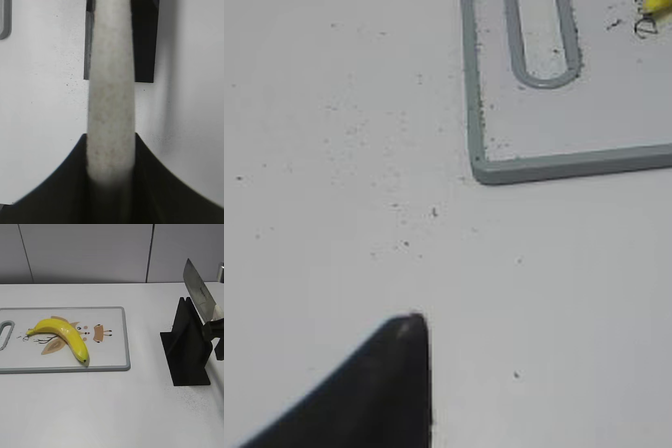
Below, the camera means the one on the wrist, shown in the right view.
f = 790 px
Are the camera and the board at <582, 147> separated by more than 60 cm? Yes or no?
No.
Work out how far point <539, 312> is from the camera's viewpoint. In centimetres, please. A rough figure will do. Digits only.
37
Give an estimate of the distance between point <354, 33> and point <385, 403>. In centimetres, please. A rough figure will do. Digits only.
43
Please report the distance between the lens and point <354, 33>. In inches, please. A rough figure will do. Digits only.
20
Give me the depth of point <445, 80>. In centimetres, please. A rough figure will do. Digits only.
47
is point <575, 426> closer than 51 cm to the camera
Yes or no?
Yes.
